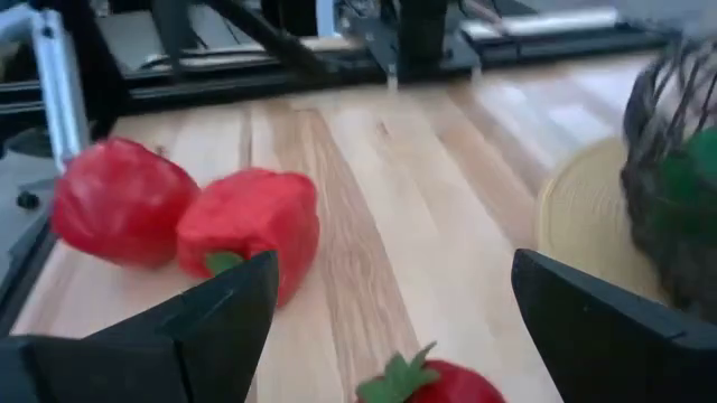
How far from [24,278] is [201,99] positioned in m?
0.240

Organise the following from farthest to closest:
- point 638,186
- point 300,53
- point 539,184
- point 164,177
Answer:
point 300,53, point 539,184, point 164,177, point 638,186

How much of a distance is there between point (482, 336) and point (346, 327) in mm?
79

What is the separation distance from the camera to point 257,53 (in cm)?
45.2

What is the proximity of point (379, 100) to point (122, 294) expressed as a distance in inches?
12.14

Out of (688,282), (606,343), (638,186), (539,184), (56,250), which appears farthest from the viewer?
(539,184)

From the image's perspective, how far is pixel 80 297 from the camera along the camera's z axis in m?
0.230

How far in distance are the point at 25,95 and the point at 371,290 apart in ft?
1.468

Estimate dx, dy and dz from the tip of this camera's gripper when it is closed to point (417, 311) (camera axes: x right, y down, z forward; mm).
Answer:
(22, 48, 113)

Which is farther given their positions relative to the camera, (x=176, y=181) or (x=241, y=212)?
(x=176, y=181)

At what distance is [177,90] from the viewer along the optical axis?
0.405 metres

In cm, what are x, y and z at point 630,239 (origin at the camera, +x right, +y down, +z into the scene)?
(19.0, 2.6, 25.6)

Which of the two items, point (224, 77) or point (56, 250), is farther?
point (224, 77)

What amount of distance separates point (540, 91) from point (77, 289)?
0.477 meters

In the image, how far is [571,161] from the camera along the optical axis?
12.76 inches

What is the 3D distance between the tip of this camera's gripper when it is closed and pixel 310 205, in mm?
121

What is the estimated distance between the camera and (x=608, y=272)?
237 millimetres

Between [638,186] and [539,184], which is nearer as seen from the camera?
[638,186]

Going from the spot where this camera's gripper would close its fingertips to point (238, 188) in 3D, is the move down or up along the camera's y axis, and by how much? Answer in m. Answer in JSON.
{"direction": "up", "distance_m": 0.027}

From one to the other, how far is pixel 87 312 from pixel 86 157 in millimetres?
96

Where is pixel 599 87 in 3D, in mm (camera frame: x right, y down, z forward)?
(280, -137, 425)

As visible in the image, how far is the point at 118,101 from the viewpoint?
383 mm

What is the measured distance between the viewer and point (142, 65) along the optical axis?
43.3cm

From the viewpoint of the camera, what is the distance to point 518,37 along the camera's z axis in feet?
1.669

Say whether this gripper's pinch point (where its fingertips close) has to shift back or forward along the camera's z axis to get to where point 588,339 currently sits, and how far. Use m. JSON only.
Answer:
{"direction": "back", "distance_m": 0.036}

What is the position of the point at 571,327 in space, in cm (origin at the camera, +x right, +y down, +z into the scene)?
(4.5, 2.7, 7.8)

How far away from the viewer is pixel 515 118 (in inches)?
15.06
